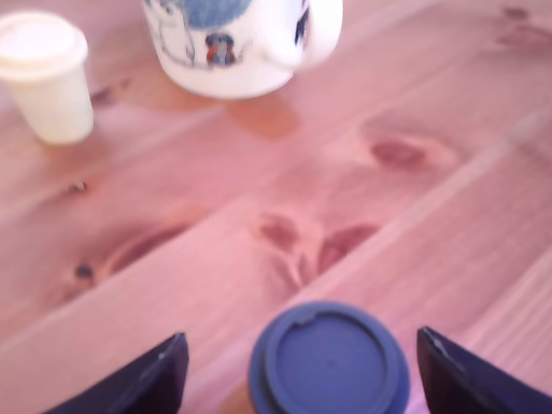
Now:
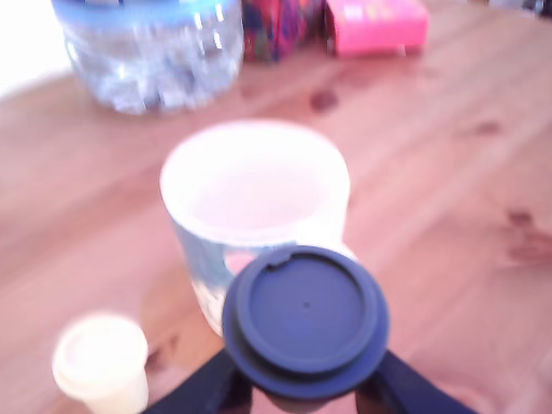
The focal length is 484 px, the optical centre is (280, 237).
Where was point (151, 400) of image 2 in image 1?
[96, 128]
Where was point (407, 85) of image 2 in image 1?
out of view
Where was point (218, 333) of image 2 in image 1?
[175, 79]
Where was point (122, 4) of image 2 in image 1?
out of view
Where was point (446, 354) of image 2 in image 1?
[415, 114]
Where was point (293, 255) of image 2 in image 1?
moved
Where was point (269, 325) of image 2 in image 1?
moved
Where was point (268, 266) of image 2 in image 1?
moved
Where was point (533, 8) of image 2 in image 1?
out of view
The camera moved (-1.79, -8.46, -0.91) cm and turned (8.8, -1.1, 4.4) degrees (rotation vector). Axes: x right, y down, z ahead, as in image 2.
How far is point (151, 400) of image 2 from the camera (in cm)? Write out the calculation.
Match in image 1: (96, 128)
Lens distortion: small
With the camera's turn undone = (96, 128) rotated by (-8.8, 1.1, -4.4) degrees = (105, 218)
Shift in y = 218 - 400 = -182 px
Pixels from centre = 218 - 237 = -19 px
Depth = (focal length × move down - pixels from centre × move ahead) / shift = (484 × (-8.46) - (-19) × (-0.91)) / (-182) = (-4094.64 - 17.29) / (-182) = -4111.93 / (-182) = 22.6 cm
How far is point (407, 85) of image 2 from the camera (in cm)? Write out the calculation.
Match in image 1: out of view, so can't triangulate
Depth by eye ≈ 44.2 cm
